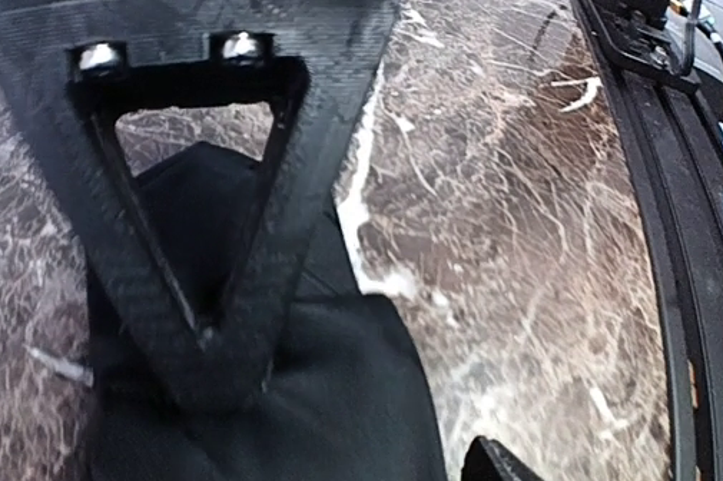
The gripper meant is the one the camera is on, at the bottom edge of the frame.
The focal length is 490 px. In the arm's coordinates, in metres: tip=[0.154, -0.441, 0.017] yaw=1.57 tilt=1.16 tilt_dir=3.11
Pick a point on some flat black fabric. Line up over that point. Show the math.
Flat black fabric: pixel (325, 441)
Going straight down, the gripper lands at: (308, 473)
Offset right in the picture ≈ 0.003 m
Offset up in the picture ≈ 0.006 m
Picture right, in the arm's axes = (cos(yaw), sin(yaw)) = (cos(1.57), sin(1.57)) = (0.001, 1.000)
Picture up, in the arm's axes = (-sin(yaw), cos(yaw)) = (-1.000, 0.001)
Move = offset right × picture right + offset up × picture up = 0.003 × (0.001, 1.000) + 0.006 × (-1.000, 0.001) = (-0.006, 0.003) m
Goal = tip + move = (0.154, -0.441) + (-0.006, 0.003) = (0.148, -0.438) m
Distance to move = √((-0.006)² + 0.003²) = 0.007 m
Lined up before the move (within 0.02 m)? 0.007 < 0.02, so yes
